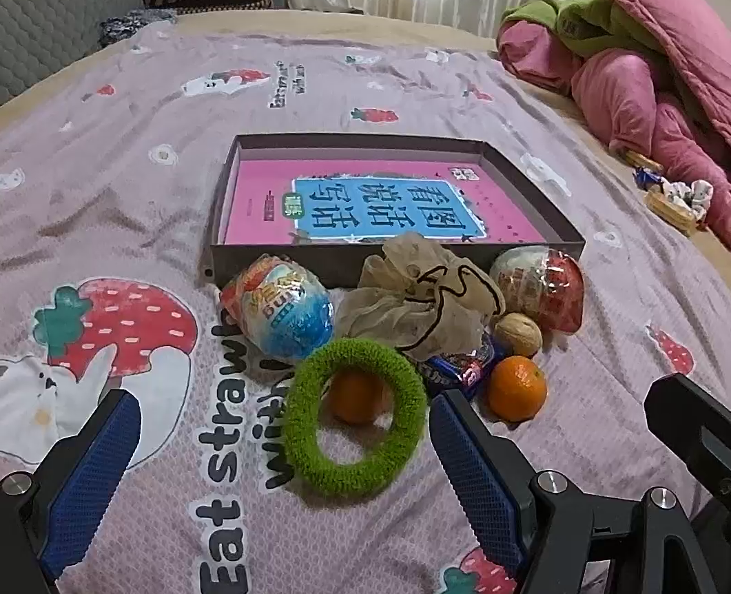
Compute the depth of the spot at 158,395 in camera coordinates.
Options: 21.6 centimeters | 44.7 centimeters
21.6 centimeters

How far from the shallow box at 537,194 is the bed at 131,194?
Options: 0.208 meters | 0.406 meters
0.406 meters

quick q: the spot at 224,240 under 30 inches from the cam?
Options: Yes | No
Yes

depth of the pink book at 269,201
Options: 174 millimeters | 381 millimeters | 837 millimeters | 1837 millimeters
381 millimeters

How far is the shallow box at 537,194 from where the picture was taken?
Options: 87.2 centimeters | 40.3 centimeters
40.3 centimeters

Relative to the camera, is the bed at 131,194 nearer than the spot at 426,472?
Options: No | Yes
No

